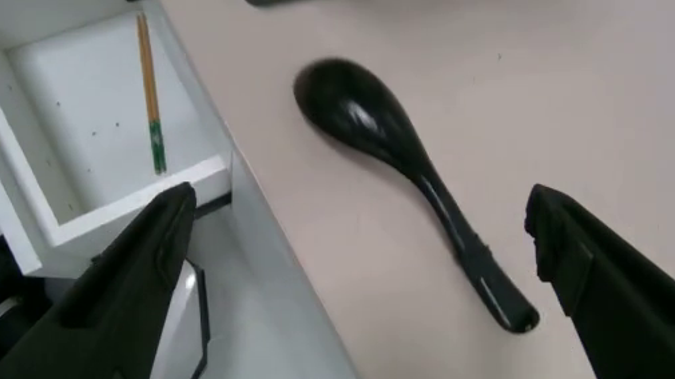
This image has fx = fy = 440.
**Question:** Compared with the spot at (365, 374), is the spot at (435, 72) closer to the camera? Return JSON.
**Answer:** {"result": false}

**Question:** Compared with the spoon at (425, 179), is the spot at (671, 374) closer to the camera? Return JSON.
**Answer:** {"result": true}

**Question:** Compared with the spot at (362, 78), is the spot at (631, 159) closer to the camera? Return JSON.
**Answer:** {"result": false}

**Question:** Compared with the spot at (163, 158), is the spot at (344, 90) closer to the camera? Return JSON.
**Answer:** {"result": true}

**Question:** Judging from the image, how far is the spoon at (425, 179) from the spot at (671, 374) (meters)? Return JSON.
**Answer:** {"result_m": 0.133}

